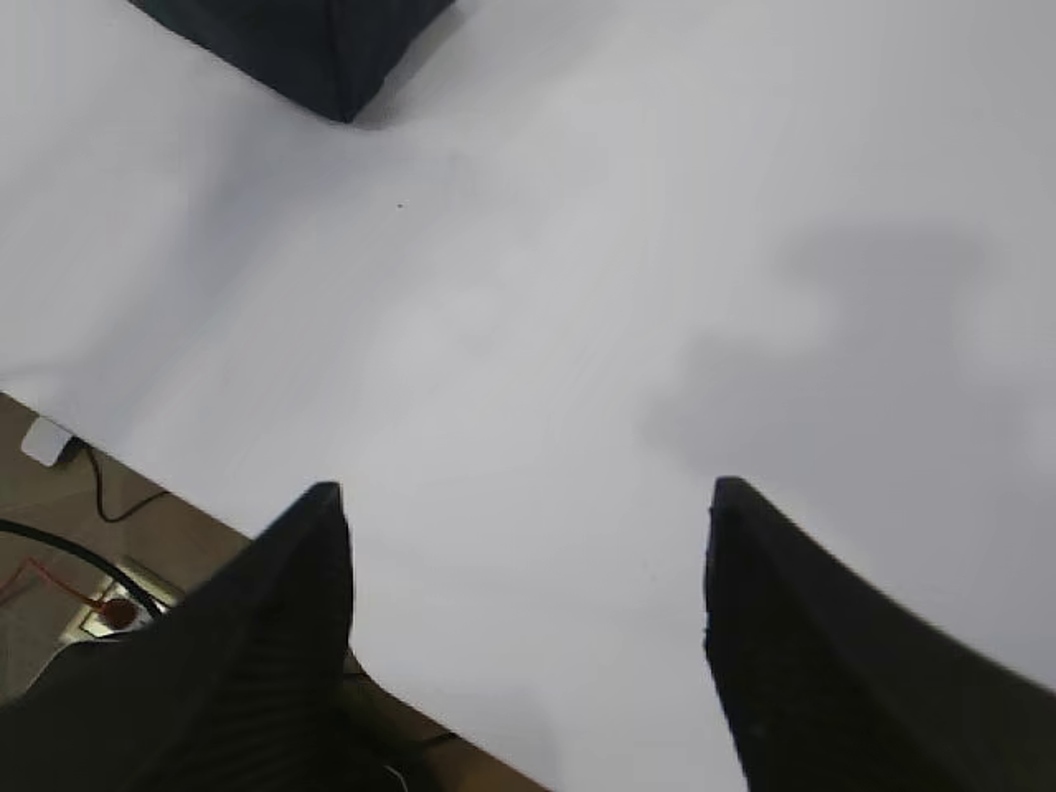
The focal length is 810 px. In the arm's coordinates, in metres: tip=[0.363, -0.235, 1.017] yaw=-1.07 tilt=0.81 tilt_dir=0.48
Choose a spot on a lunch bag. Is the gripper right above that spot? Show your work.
Lunch bag: at (306, 40)
Spot straight below the gripper: (507, 641)
Gap right in the image ≈ -0.102 m
Gap up in the image ≈ 0.296 m
Image right, in the arm's axes = (cos(yaw), sin(yaw)) = (cos(-1.07), sin(-1.07)) = (0.480, -0.877)
Image up, in the arm's axes = (-sin(yaw), cos(yaw)) = (0.877, 0.480)
Move = gap right · image right + gap up · image up = -0.102 · (0.480, -0.877) + 0.296 · (0.877, 0.480) = (0.211, 0.232) m
Goal = tip + move = (0.363, -0.235) + (0.211, 0.232) = (0.574, -0.003) m
Length of the move = √(0.211² + 0.232²) = 0.314 m
Lined up (within 0.02 m)? 0.314 ≥ 0.02, so no
